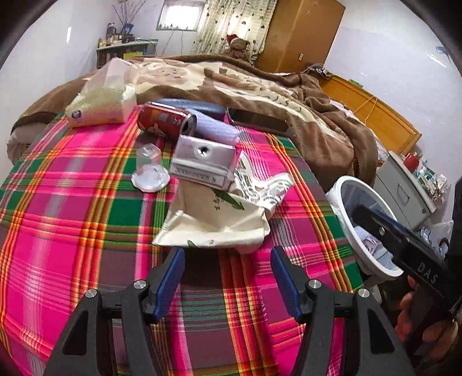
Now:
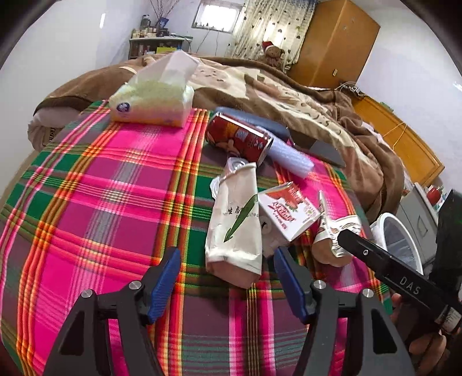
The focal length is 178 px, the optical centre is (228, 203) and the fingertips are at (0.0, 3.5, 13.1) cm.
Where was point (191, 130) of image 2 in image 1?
[132, 123]
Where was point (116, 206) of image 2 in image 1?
[65, 190]
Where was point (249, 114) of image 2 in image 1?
[194, 101]
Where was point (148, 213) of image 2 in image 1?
[85, 191]
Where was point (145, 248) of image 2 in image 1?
[80, 216]
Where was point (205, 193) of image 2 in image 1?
[131, 170]
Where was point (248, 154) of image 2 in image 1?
[170, 132]
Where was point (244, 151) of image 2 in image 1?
[167, 131]
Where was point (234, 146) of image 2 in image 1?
[159, 128]
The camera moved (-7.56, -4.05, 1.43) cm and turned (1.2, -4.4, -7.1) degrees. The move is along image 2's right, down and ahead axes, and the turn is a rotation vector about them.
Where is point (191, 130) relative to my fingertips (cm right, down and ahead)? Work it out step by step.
Same point in image 1: (132, 123)
Lens distortion: too large to triangulate
Depth by eye ≈ 26.6 cm
Right of the camera ≈ -6.0 cm
Down from the camera ≈ -11.8 cm
From the fingertips = (right, down, depth) - fingertips = (-6.0, -11.8, 26.6) - (0.0, 3.5, 13.1) = (-6.0, -15.3, 13.5) cm
Between the fingers? no
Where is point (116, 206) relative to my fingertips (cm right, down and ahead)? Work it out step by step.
Same point in image 1: (65, 190)
Lens distortion: too large to triangulate
Depth by eye ≈ 15.0 cm
Right of the camera ≈ -11.0 cm
Down from the camera ≈ 0.4 cm
From the fingertips = (right, down, depth) - fingertips = (-11.0, 0.4, 15.0) - (0.0, 3.5, 13.1) = (-11.0, -3.1, 1.9) cm
Between the fingers? no
